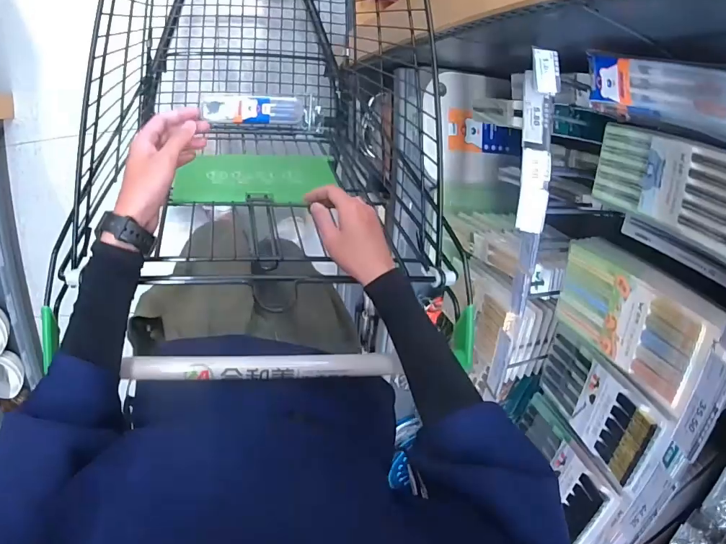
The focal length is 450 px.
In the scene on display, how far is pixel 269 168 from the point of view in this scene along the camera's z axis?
0.720 meters

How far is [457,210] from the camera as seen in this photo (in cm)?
103.6

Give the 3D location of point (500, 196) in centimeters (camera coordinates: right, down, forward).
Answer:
(35.5, -19.0, 108.7)

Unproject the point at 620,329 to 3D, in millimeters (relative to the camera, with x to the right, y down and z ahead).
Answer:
(330, 62, 491)

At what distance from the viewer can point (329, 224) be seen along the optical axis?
1.625ft

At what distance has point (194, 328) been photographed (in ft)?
1.990

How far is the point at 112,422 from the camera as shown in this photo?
13.46 inches

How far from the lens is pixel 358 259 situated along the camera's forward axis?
47.2 cm

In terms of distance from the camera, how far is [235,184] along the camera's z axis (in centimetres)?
66.5

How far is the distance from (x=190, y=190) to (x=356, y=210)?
0.292m

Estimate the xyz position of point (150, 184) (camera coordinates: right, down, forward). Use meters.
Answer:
(-0.195, -0.086, 0.379)

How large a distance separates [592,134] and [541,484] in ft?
1.747

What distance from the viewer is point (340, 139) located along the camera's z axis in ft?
3.151

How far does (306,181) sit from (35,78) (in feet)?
3.285

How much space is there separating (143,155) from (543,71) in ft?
1.634

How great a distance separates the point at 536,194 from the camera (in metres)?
0.580
